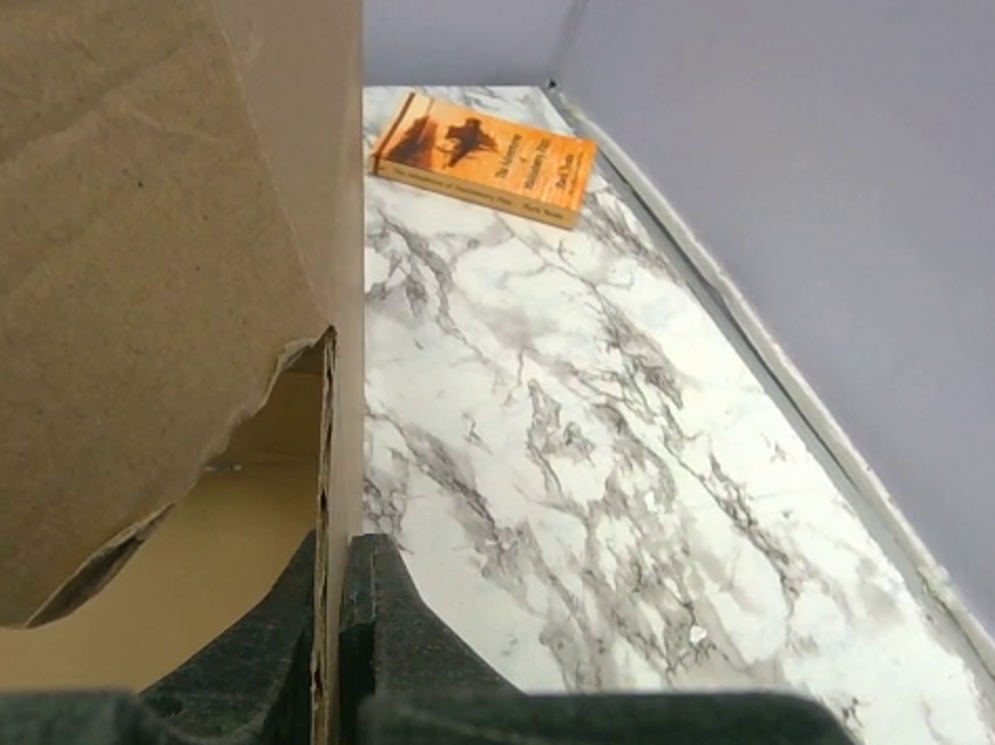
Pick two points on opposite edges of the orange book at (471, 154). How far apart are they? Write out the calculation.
True span ≈ 17.3 cm
Edges: (386, 131), (585, 186)
Span in the image = √((585 - 386)² + (186 - 131)²) = 206 px
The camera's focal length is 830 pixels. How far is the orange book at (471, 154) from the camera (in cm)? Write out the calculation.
Distance from the camera = focal length · true span / span in the image = 830 · 17.3 / 206 = 69.7 cm
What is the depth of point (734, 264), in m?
0.645
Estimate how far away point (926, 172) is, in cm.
47.9
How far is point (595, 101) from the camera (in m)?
0.803
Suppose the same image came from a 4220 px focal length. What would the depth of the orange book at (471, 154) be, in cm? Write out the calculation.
Distance from the camera = focal length · true span / span in the image = 4220 · 17.3 / 206 = 354.4 cm
